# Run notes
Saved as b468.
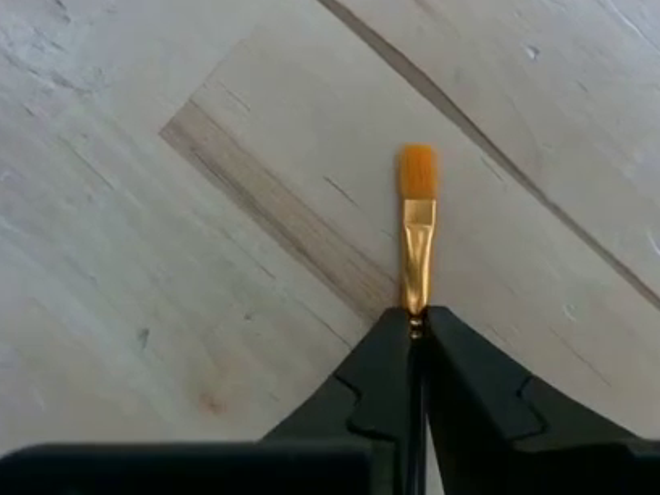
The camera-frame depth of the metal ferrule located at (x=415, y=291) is 11cm.
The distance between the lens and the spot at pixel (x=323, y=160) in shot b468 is 11cm.
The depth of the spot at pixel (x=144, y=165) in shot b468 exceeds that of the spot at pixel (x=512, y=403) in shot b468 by 5cm.
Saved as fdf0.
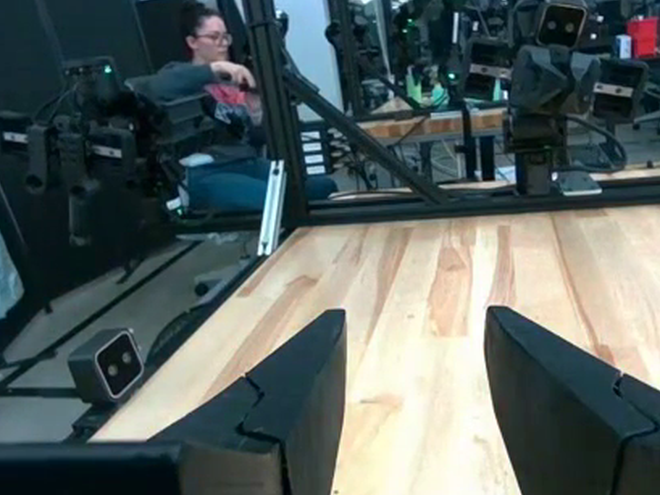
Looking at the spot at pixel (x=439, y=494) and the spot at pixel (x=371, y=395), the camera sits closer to the spot at pixel (x=439, y=494).
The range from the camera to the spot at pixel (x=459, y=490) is 30cm.
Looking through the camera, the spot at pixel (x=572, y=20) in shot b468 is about 11cm away.
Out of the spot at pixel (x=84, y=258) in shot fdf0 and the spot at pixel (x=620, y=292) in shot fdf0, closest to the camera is the spot at pixel (x=620, y=292) in shot fdf0.
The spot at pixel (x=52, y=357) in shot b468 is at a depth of 12cm.
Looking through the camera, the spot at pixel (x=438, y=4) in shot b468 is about 11cm away.
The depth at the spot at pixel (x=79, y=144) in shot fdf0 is 76cm.
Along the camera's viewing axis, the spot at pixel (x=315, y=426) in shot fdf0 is 8cm out.
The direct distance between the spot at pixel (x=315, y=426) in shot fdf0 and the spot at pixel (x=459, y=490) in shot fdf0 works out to 26cm.
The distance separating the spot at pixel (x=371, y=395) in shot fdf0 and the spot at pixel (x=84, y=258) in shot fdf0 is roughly 313cm.
